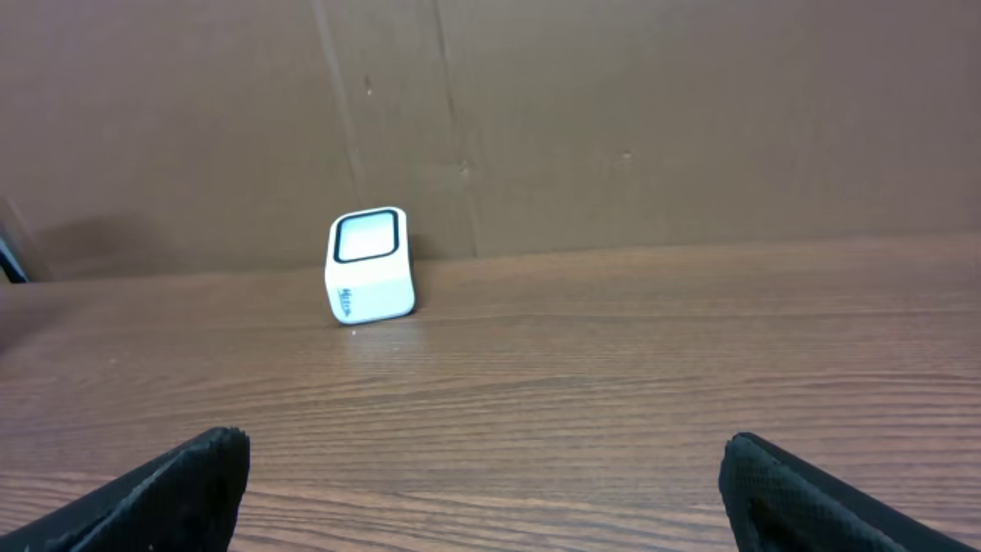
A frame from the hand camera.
1. Is the gripper more to the left than the scanner is?
A) Yes
B) No
B)
2. How much approach distance remains between the fingertips and the scanner?
A) 68 cm
B) 40 cm
B)
